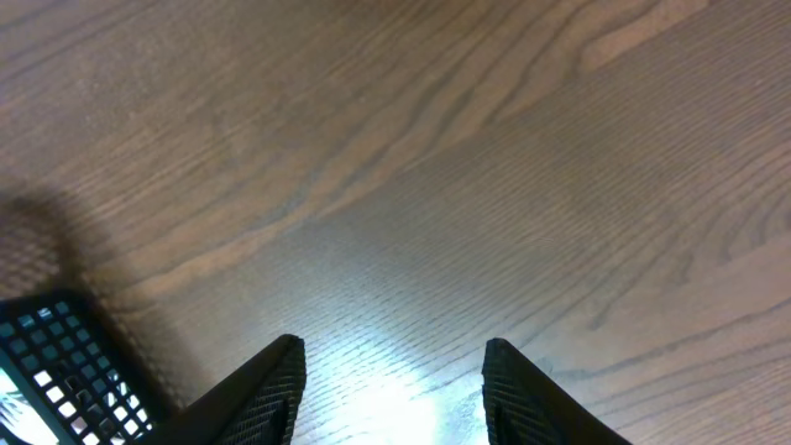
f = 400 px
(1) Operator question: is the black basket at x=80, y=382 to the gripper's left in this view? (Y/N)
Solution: Y
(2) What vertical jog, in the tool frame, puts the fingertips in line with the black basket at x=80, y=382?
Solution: down 137 millimetres
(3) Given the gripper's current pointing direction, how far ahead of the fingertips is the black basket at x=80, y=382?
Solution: 123 millimetres
